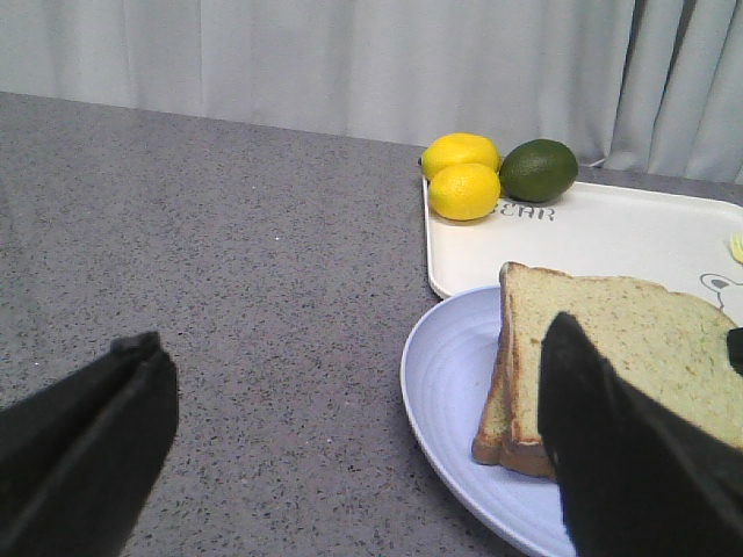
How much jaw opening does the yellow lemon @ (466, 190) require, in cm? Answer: ~6.9cm
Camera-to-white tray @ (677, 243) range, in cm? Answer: ~58.4cm
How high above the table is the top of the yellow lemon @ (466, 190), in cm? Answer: ~5.4cm
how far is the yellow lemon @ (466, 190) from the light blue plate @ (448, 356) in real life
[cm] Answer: ~20.3cm
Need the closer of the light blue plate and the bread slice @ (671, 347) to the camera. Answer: The bread slice
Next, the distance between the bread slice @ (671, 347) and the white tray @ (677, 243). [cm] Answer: ~29.5cm
